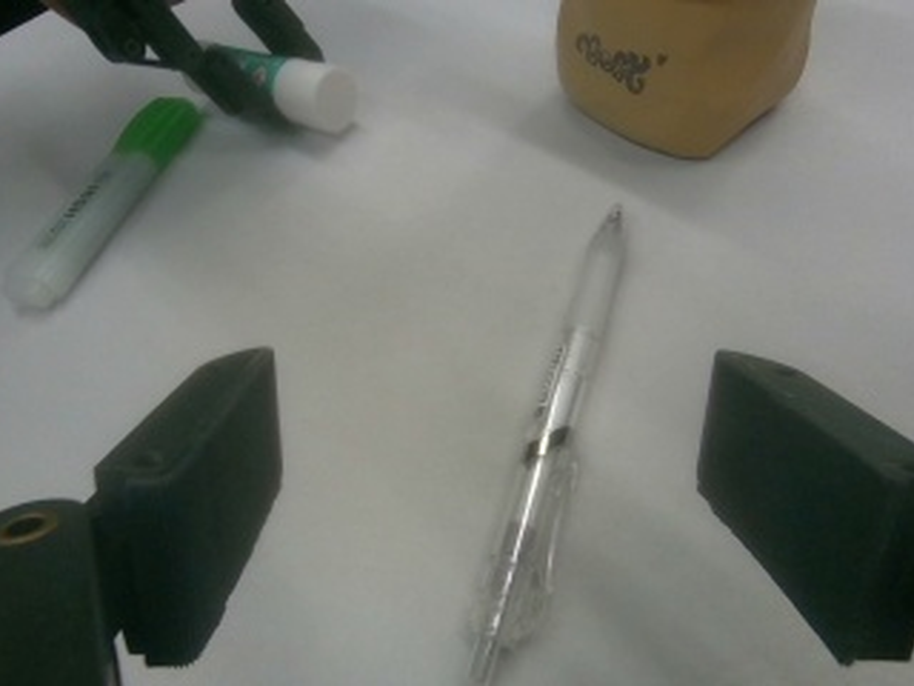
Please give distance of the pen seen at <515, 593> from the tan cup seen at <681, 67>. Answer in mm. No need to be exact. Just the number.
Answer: 161
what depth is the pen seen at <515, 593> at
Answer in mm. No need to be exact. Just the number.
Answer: 143
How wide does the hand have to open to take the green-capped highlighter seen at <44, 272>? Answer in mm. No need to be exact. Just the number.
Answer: 20
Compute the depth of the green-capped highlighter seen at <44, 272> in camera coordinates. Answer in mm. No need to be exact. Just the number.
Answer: 240
